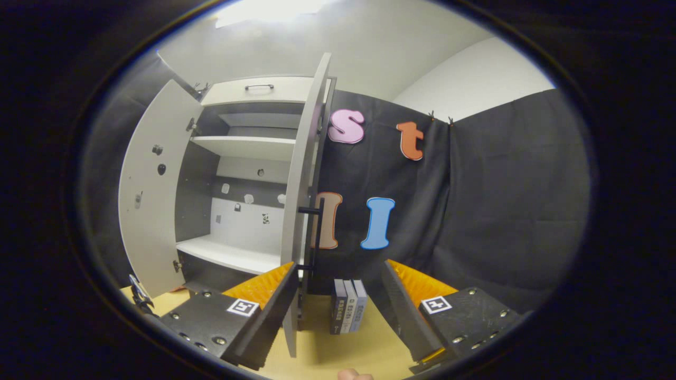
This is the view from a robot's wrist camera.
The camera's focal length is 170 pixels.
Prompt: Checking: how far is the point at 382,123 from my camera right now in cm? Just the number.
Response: 82.8

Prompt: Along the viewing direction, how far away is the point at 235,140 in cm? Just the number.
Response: 43.1

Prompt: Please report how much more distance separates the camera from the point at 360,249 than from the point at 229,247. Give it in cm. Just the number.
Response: 22.6

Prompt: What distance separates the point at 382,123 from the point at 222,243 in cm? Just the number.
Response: 103.8

